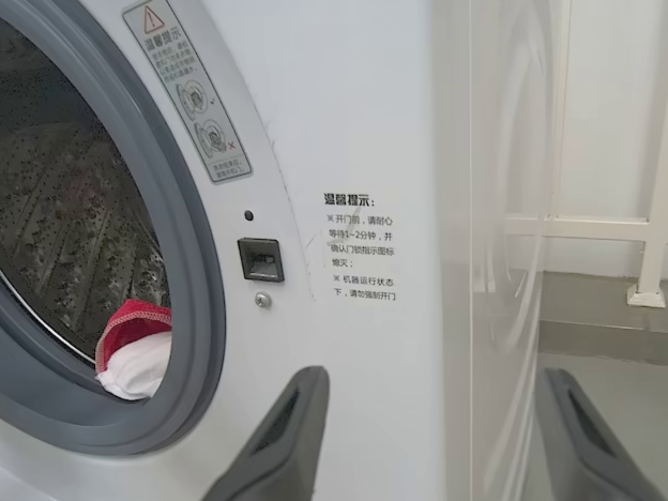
**How far back from the lens is point (486, 63)?**
approx. 23.3 cm

**Looking at this photo, what's the depth of point (249, 104)?**
approx. 23.5 cm

**does the camera sit more than 20 cm from point (11, 205)**
yes

**Depth of point (651, 139) from the viewer?**
approx. 88.1 cm

**What's the depth of point (381, 386) in this frame?**
approx. 23.4 cm

